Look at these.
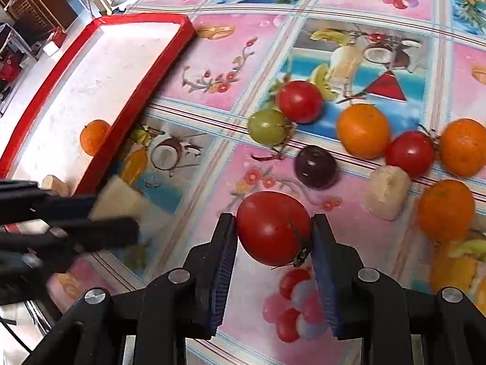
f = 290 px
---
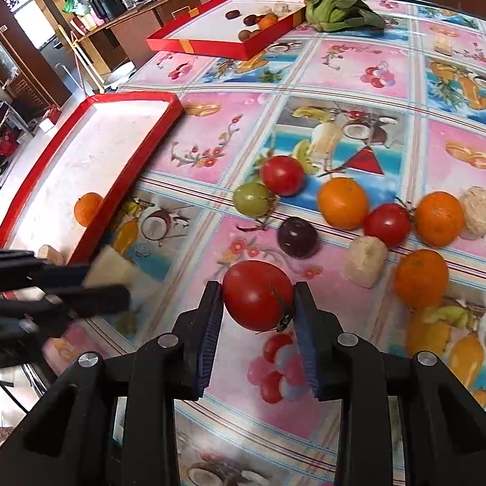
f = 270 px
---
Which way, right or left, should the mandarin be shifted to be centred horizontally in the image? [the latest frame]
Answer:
left
